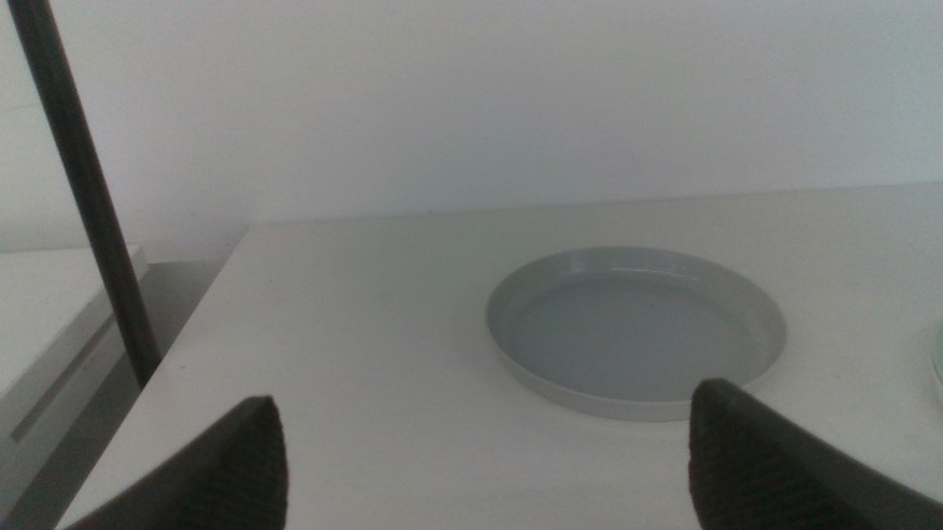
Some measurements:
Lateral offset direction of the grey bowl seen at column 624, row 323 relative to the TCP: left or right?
right
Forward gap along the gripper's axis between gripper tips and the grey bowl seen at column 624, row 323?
305 millimetres
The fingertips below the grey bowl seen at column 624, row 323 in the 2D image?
yes
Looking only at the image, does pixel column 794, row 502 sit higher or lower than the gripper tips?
lower
